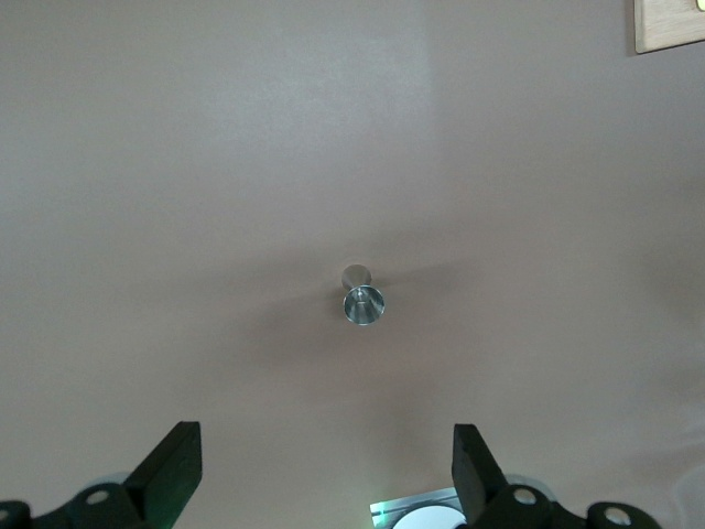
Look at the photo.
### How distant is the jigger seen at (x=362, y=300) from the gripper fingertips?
The gap is 13.1 inches.

